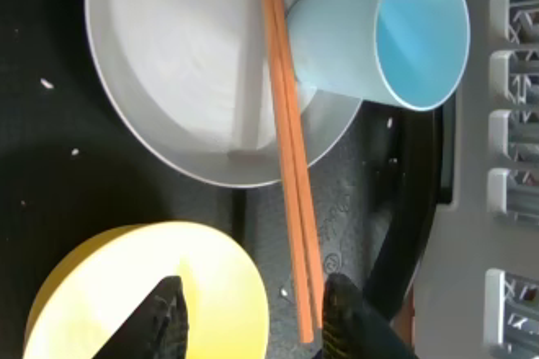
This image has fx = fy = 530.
Operator: To make the centring error on the yellow bowl at (106, 274) worse, should the camera be rotated left or right?
Robot: right
Operator: Would shoving the yellow bowl at (106, 274) rightward bring it closer to the middle of the picture?
Robot: yes
Operator: With the picture turned half a revolution, where would the cup lie relative to the gripper, left or right?
Robot: left
